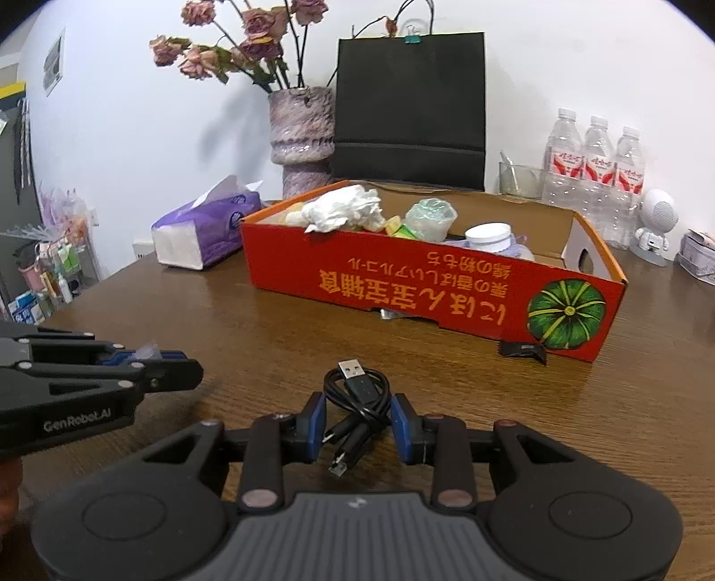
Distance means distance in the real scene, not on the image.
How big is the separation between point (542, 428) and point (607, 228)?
484 millimetres

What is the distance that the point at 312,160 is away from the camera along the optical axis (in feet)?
1.767

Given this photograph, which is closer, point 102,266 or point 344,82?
point 344,82

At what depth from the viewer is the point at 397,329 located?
0.256 meters

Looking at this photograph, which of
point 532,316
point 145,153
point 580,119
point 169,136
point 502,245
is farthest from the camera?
point 145,153

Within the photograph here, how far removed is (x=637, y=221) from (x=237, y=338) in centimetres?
63.4

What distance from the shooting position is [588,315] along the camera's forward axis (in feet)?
0.621

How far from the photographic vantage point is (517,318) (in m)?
0.218

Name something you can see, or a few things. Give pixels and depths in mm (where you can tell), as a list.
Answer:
- coiled black USB cable [355, 387]
- white jar [488, 236]: 255 mm
- red cardboard box [286, 259]: 281 mm
- scrap [149, 352]

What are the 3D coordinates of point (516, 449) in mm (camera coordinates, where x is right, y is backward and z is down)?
(40, -73, 32)

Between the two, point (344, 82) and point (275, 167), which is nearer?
point (344, 82)

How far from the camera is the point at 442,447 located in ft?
0.253

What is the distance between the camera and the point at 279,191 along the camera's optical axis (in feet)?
2.367

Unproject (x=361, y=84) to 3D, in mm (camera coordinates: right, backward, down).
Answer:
(4, -436, -383)

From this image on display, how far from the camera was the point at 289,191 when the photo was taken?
1.940ft

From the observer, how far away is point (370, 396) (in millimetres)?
148

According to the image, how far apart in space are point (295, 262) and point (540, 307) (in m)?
0.198

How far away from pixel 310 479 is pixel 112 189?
4.621 ft
